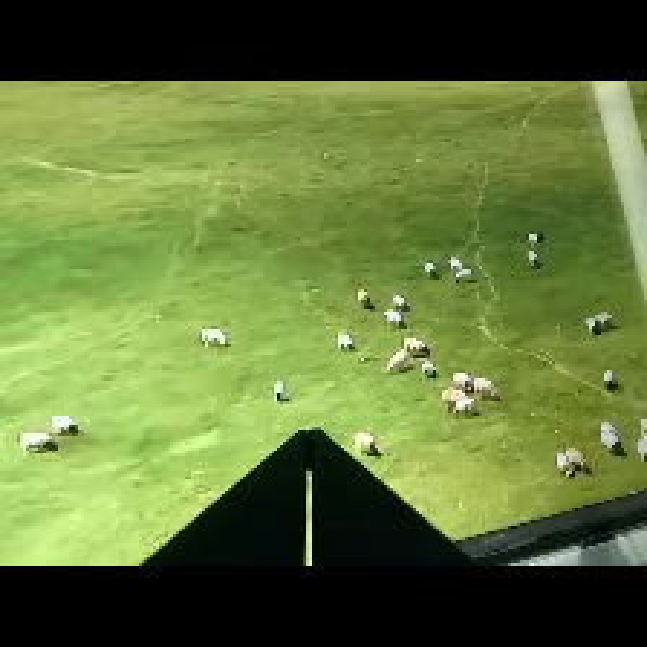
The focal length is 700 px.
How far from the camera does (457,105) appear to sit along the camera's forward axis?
52.0 centimetres

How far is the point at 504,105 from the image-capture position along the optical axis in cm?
52.7
